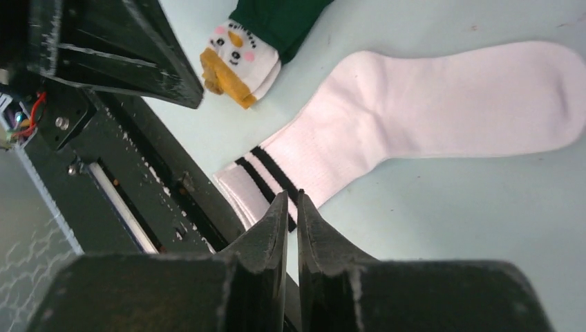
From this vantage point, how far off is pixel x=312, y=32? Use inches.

I'd say 10.7 in.

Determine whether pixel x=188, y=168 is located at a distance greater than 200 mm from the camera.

Yep.

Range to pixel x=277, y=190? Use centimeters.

The depth is 25.8 cm.

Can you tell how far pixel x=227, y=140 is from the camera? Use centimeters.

Approximately 28.5 cm.

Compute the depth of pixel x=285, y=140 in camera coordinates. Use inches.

That's 10.3 in.

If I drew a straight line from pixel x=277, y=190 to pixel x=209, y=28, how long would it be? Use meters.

It's about 0.185 m.

